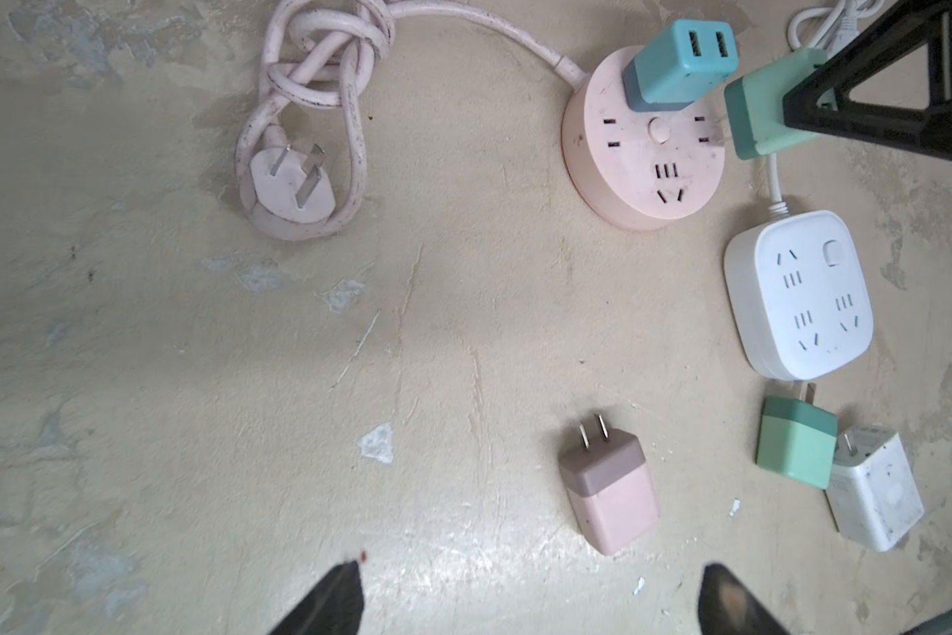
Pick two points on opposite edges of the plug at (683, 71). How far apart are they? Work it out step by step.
Physical size ≈ 3.9 cm
Edge pixels: (658, 35), (701, 97)
Size in the image = √((701 - 658)² + (97 - 35)²) = 75 px
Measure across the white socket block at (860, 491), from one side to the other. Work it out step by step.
Physical size ≈ 5.7 cm
Edge pixels: (829, 502), (912, 475)
Size in the image = √((912 - 829)² + (502 - 475)²) = 87 px
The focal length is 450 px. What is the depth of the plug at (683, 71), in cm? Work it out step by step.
Distance from the camera = focal length · physical size / size in the image = 450 · 3.9 / 75 = 23.4 cm
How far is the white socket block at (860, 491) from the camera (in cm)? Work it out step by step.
Distance from the camera = focal length · physical size / size in the image = 450 · 5.7 / 87 = 29.5 cm
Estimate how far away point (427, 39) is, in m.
0.254
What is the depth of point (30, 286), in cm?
18.0
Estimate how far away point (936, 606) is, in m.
0.347
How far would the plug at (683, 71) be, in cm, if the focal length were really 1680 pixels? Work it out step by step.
Distance from the camera = focal length · physical size / size in the image = 1680 · 3.9 / 75 = 87.4 cm
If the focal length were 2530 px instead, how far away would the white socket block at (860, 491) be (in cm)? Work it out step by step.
Distance from the camera = focal length · physical size / size in the image = 2530 · 5.7 / 87 = 165.8 cm
